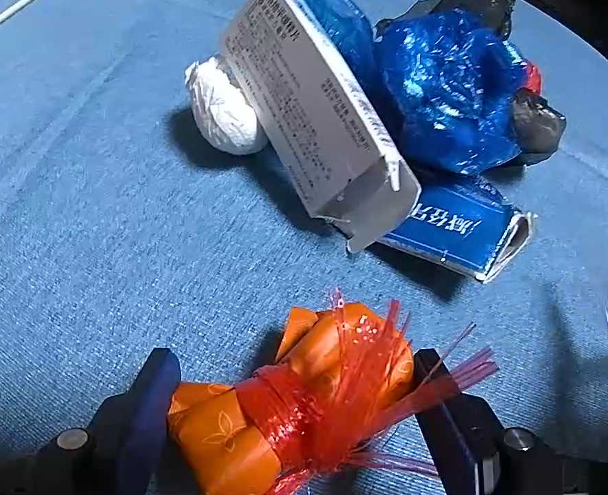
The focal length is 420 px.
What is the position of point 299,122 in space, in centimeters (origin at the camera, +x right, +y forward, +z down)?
(-0.1, 15.9, -4.8)

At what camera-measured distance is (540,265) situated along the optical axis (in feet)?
0.60

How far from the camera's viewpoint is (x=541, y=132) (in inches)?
7.27

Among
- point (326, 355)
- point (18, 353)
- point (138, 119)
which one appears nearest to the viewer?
point (326, 355)

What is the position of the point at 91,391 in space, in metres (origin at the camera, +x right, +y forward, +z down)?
(-0.071, 0.124, 0.048)

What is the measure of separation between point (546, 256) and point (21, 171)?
0.871 feet

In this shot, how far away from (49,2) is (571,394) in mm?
485

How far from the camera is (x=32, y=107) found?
8.02 inches

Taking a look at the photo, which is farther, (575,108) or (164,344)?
(575,108)

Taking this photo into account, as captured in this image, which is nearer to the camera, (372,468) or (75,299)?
(372,468)

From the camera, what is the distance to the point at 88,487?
6.1cm

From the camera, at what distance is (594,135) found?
27.3 centimetres

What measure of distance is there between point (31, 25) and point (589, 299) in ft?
1.45

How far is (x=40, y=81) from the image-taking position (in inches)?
8.66

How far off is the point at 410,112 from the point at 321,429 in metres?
0.11

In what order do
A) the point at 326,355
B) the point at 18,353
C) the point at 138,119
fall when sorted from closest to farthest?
the point at 326,355
the point at 18,353
the point at 138,119

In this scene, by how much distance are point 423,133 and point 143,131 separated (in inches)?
5.38

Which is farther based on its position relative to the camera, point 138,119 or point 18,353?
point 138,119

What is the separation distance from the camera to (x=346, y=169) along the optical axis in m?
0.15

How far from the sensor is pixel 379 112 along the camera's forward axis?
15.6 centimetres

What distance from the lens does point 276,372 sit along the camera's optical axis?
99mm

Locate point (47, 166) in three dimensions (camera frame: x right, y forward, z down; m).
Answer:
(-0.126, 0.178, -0.040)

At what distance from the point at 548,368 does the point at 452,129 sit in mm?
105
